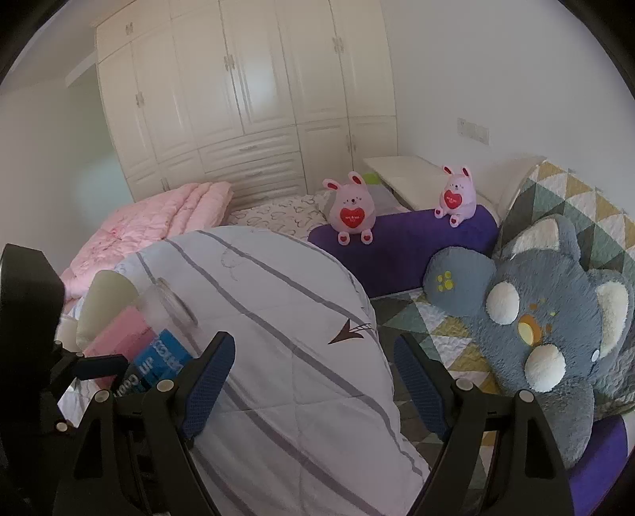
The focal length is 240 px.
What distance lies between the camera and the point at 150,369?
14.0 centimetres

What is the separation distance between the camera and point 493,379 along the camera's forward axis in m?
0.413

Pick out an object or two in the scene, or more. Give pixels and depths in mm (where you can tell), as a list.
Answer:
- grey plush cushion (556, 318)
- purple pillow (397, 246): 578 mm
- pink quilt (159, 226): 947 mm

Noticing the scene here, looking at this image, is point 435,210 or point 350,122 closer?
point 435,210

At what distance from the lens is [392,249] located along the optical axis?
0.580 m

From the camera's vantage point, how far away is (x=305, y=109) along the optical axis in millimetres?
1510

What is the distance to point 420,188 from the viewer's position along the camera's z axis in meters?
1.009

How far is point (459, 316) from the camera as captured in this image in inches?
21.00

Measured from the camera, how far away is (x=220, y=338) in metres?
0.105

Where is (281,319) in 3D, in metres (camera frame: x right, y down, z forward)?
(-0.031, 0.047, 0.238)

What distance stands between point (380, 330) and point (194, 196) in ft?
4.024

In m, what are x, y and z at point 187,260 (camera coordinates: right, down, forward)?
(-0.199, -0.019, 0.353)

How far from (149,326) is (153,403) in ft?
0.534

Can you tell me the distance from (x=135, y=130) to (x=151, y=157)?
30.8 cm

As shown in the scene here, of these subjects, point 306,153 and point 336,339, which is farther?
point 306,153

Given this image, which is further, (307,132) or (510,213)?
(307,132)

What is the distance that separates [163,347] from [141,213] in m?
1.344

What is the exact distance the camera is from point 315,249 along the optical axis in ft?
1.075
